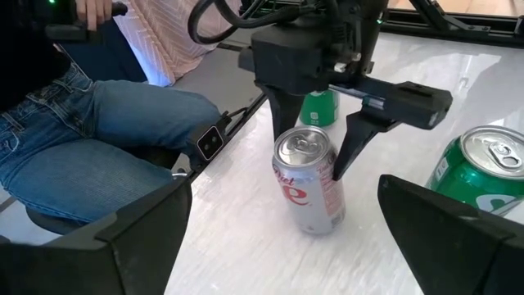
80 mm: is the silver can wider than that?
no
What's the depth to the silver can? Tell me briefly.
It's roughly 248 mm from the lens.
